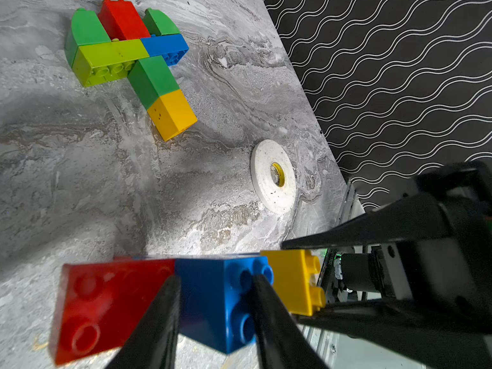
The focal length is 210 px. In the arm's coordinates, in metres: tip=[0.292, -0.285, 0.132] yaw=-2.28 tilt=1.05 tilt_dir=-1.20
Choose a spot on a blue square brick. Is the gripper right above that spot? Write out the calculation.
Blue square brick: at (214, 304)
Where the gripper would land: (217, 288)
Error right in the picture: about -0.007 m
Error up in the picture: about -0.004 m
Picture right, in the arm's axes = (cos(yaw), sin(yaw)) = (cos(-2.28), sin(-2.28)) = (-0.651, -0.759)
Picture up, in the arm's axes = (-sin(yaw), cos(yaw)) = (0.759, -0.651)
Move = error right * picture right + error up * picture up = -0.007 * (-0.651, -0.759) + (-0.004) * (0.759, -0.651) = (0.002, 0.008) m
New position = tip + move = (0.292, -0.285) + (0.002, 0.008) = (0.294, -0.277) m
Distance to move = sqrt(0.002^2 + 0.008^2) = 0.008 m
Lined up (within 0.02 m)? 0.008 < 0.02, so yes
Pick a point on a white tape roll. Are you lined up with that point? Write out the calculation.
White tape roll: at (274, 176)
Where the gripper would land: (217, 288)
Error right in the picture: about 0.234 m
Error up in the picture: about 0.142 m
Picture right, in the arm's axes = (cos(yaw), sin(yaw)) = (cos(-2.28), sin(-2.28)) = (-0.651, -0.759)
Picture up, in the arm's axes = (-sin(yaw), cos(yaw)) = (0.759, -0.651)
Move = error right * picture right + error up * picture up = 0.234 * (-0.651, -0.759) + 0.142 * (0.759, -0.651) = (-0.045, -0.270) m
New position = tip + move = (0.292, -0.285) + (-0.045, -0.270) = (0.247, -0.555) m
Distance to move = sqrt((-0.045)^2 + (-0.270)^2) = 0.274 m
Lined up (within 0.02 m)? 0.274 >= 0.02, so no
